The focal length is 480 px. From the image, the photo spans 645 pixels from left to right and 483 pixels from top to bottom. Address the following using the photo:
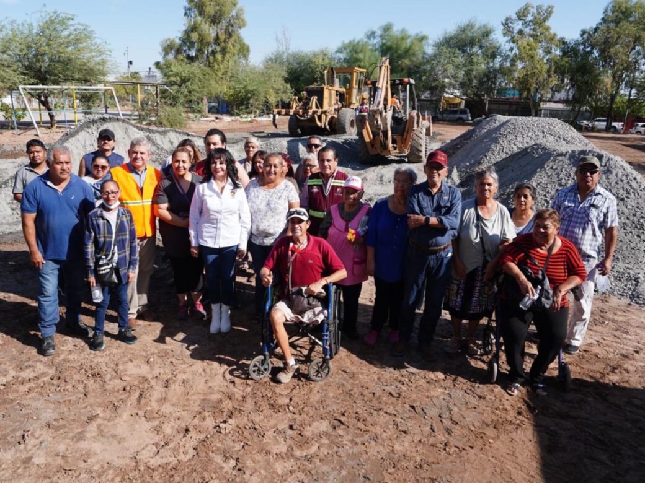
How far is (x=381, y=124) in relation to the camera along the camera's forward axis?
13.8m

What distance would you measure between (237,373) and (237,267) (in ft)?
8.34

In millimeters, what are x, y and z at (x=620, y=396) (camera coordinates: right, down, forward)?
(2447, 1277, 4018)

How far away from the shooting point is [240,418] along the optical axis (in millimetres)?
3515

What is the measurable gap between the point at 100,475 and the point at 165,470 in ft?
1.27

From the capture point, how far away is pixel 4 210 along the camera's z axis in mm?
9032

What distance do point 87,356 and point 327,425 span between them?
90.3 inches

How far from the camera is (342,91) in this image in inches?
843

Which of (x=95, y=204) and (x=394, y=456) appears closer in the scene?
(x=394, y=456)

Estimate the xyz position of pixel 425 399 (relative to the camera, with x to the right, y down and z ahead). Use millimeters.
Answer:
(824, 1262, 3875)

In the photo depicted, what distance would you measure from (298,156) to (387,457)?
1354cm

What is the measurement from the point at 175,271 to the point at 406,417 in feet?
9.10

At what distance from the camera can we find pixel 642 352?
189 inches

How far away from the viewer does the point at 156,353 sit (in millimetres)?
4393

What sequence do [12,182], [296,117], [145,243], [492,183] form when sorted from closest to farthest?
[492,183]
[145,243]
[12,182]
[296,117]

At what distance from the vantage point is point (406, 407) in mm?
3752

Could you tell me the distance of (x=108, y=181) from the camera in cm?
411

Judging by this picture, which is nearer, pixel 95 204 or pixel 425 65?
pixel 95 204

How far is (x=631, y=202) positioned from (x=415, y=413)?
19.4 feet

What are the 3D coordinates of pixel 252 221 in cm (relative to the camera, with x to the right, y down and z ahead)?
(-68, -19, 460)

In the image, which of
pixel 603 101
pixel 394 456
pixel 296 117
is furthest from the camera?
pixel 603 101

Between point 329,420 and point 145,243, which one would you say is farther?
point 145,243

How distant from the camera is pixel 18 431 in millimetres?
3282
